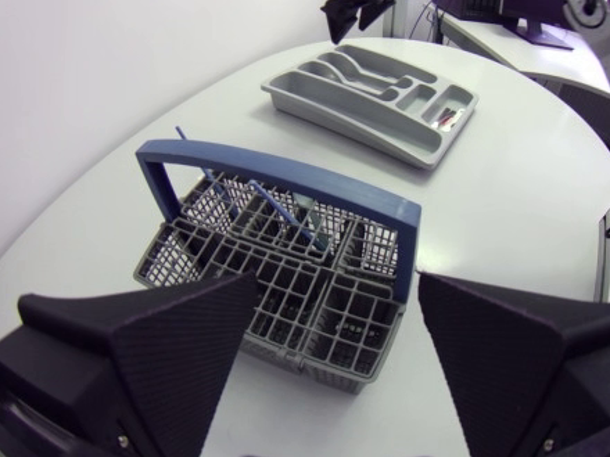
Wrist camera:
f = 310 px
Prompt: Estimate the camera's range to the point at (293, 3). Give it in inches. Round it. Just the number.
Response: 30

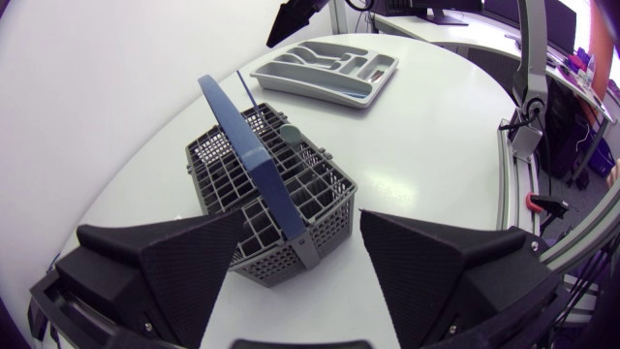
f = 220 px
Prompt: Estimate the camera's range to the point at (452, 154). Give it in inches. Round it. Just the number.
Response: 13

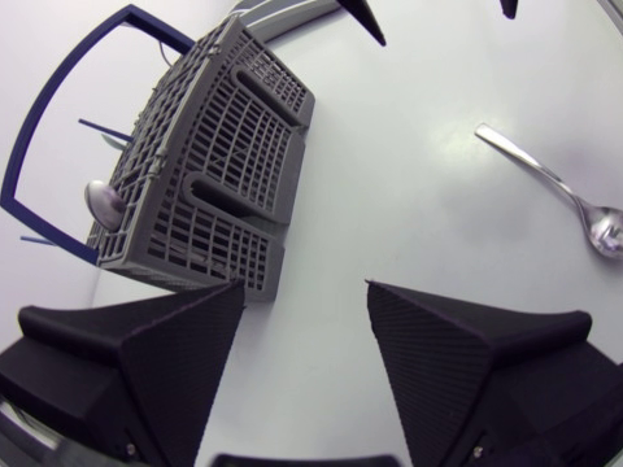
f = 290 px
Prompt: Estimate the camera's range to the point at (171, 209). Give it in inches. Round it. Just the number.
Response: 6

